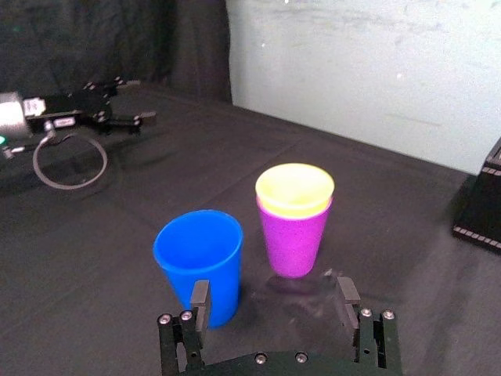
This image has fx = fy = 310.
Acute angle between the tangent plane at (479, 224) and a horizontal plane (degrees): 89
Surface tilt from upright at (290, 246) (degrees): 7
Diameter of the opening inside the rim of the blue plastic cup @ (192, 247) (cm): 6.0
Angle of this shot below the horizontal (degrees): 35
